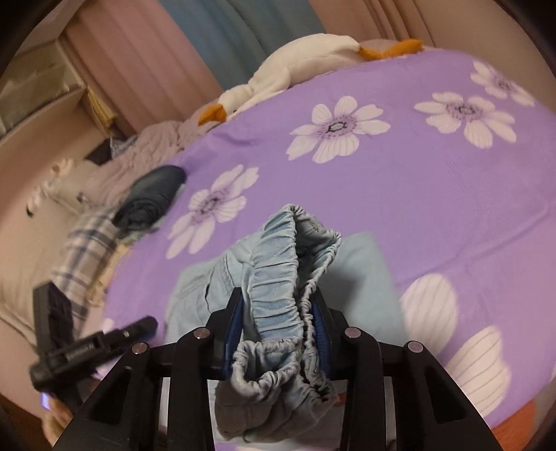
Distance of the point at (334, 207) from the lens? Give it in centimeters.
26.5cm
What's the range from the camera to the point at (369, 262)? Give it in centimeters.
17.4cm
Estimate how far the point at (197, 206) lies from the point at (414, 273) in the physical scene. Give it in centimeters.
45.8cm
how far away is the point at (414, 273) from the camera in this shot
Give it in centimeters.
16.2cm
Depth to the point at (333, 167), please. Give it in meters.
0.320m
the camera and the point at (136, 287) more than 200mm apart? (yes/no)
yes
